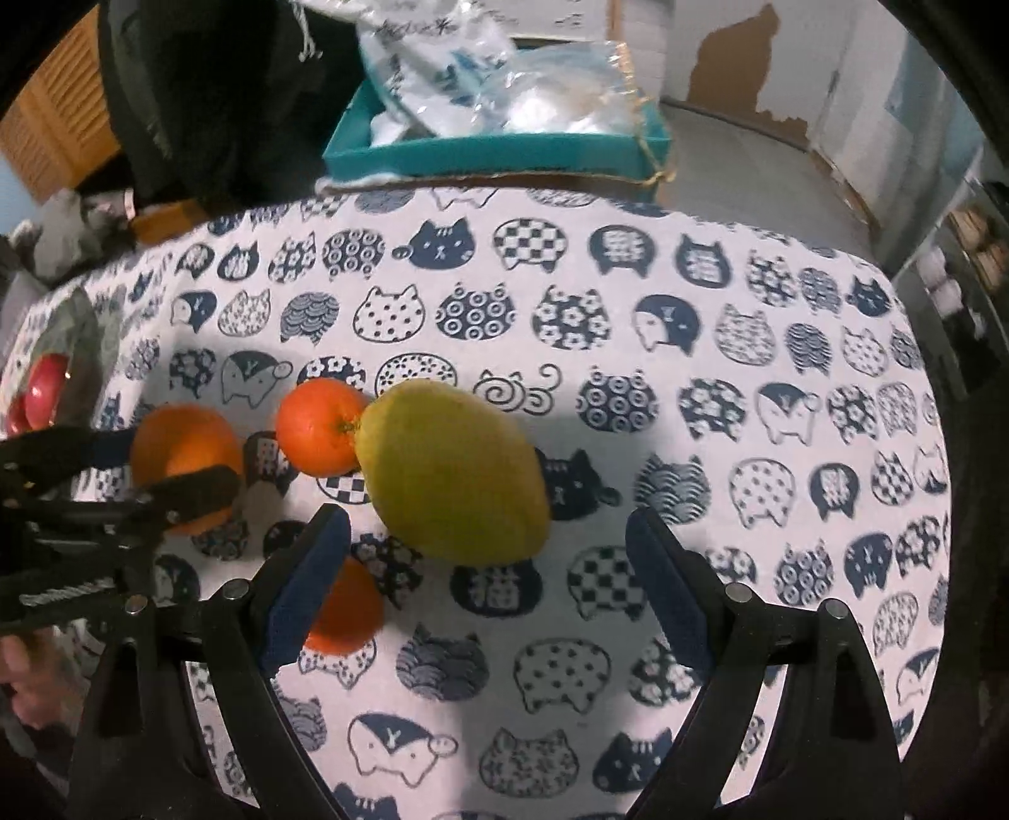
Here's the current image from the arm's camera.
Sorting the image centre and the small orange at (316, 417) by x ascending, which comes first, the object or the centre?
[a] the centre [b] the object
[b]
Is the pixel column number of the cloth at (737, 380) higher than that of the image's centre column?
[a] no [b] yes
[b]
